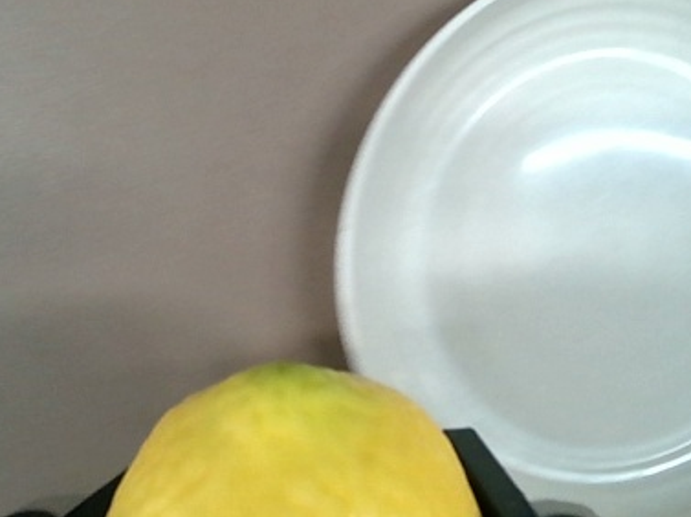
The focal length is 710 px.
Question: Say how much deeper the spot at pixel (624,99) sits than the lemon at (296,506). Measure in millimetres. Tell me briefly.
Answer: 133 mm behind.

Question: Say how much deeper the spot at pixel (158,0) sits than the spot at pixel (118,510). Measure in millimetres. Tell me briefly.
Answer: 107 mm behind.

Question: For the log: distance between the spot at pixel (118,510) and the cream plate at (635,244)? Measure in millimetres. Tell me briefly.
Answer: roughly 194 mm

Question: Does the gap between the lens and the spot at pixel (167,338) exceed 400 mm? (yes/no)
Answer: No.

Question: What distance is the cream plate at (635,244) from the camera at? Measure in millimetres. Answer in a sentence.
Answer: I'd say 244 mm.

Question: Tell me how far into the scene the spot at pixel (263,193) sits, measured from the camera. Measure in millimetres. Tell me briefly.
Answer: Approximately 233 mm.

